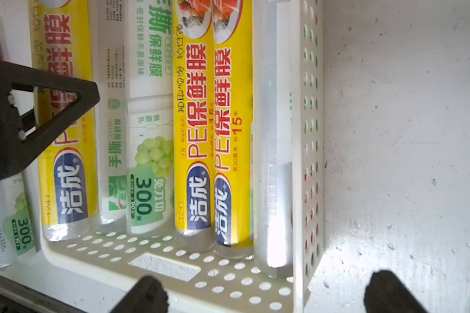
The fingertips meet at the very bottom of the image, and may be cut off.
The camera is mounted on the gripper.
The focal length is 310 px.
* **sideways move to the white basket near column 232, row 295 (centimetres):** left: 1.7
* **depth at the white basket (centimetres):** 21.7
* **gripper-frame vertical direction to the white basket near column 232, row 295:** down
